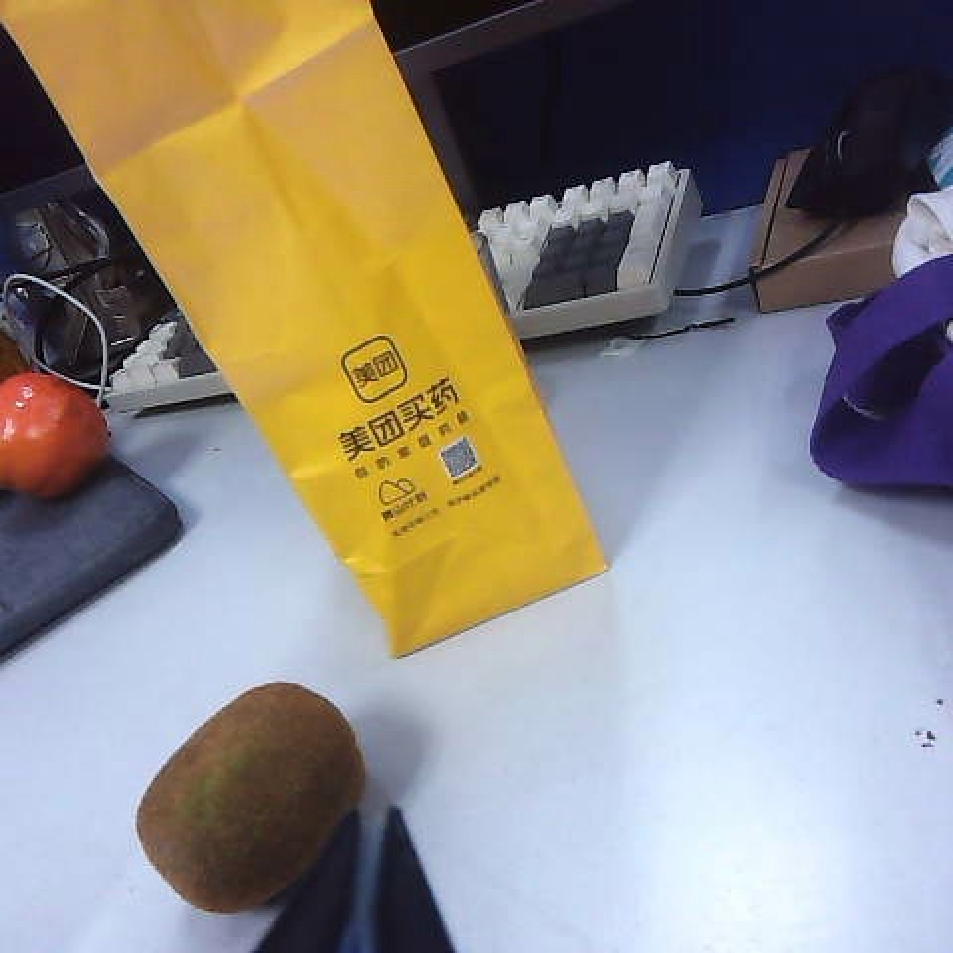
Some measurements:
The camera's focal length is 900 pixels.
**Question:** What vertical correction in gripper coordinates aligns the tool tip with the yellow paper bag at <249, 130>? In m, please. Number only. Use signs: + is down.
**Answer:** -0.028

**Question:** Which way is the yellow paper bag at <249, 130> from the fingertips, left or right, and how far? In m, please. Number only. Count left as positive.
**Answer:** +0.057

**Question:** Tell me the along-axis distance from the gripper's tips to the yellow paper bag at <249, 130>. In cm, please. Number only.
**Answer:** 21.9

